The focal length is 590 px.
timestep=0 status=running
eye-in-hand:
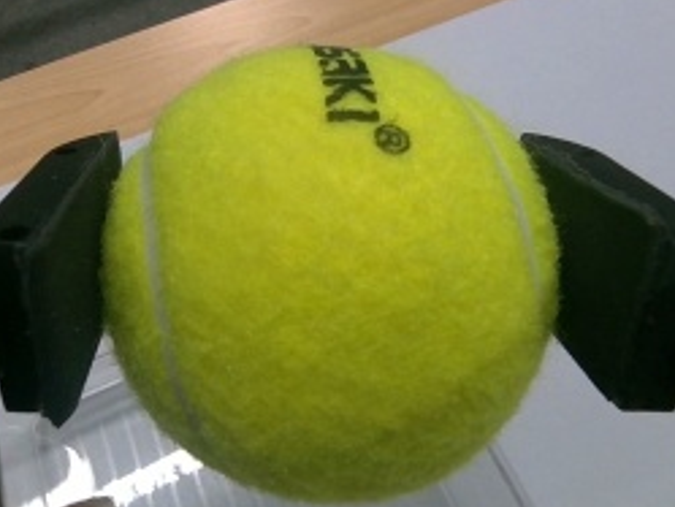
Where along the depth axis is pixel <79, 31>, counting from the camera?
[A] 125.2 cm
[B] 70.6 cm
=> [A] 125.2 cm
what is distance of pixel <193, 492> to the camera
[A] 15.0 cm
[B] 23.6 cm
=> [B] 23.6 cm
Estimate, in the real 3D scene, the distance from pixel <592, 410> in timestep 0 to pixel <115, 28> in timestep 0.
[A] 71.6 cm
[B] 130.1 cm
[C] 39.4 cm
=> [B] 130.1 cm
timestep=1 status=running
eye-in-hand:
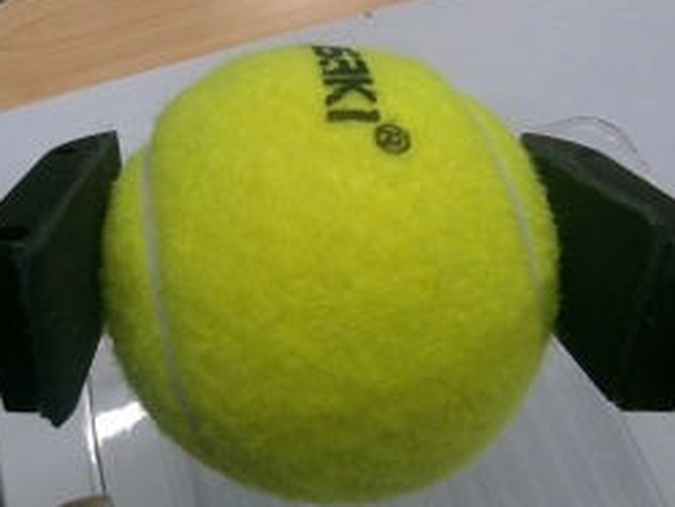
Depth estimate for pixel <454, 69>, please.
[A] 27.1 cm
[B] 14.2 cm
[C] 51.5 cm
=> [A] 27.1 cm
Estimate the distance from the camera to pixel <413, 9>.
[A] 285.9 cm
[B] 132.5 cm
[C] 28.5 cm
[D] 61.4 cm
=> [C] 28.5 cm
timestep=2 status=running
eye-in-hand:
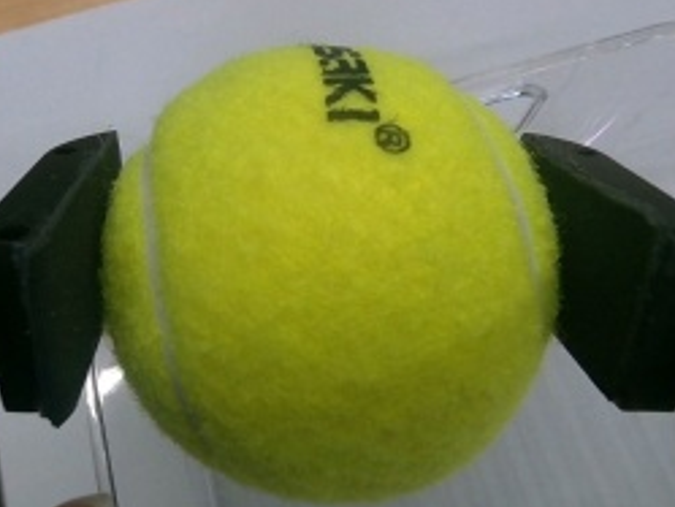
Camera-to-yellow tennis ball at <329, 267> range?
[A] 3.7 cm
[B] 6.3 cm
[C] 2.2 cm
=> [B] 6.3 cm
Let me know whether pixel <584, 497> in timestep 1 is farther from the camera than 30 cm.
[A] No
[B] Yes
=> [A] No
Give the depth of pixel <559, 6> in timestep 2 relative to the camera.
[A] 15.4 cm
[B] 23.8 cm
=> [B] 23.8 cm
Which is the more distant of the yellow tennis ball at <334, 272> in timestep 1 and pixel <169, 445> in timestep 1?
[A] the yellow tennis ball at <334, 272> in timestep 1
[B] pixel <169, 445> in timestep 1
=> [B] pixel <169, 445> in timestep 1
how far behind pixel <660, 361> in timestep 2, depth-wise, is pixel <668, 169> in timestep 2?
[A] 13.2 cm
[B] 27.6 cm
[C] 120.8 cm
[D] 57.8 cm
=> [A] 13.2 cm
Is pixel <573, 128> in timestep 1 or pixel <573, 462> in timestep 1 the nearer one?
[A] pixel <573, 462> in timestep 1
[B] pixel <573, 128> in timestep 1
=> [A] pixel <573, 462> in timestep 1
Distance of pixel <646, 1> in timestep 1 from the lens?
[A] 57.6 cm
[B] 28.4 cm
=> [B] 28.4 cm
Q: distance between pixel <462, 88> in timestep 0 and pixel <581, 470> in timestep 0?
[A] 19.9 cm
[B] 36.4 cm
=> [A] 19.9 cm
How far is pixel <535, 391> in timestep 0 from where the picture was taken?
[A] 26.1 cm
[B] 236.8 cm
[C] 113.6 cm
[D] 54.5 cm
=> [A] 26.1 cm
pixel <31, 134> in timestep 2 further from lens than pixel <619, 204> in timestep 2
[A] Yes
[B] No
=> [A] Yes
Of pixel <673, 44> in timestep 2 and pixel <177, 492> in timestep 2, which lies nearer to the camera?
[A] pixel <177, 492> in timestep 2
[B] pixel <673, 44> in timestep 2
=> [A] pixel <177, 492> in timestep 2
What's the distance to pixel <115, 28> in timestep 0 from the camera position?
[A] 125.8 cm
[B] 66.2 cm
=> [A] 125.8 cm
